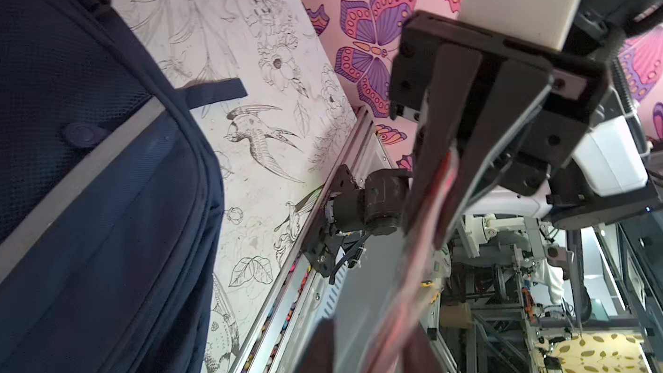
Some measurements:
For someone facing the lens head-on, which arm, right or left, would have to reach across their body to touch the bag at pixel <80, 182>?
a: left b: right
Answer: a: left
If this photo were rotated 90 degrees counterclockwise, would the bag at pixel <80, 182> end up nearer the bottom or top?
a: top b: bottom
Answer: b: bottom
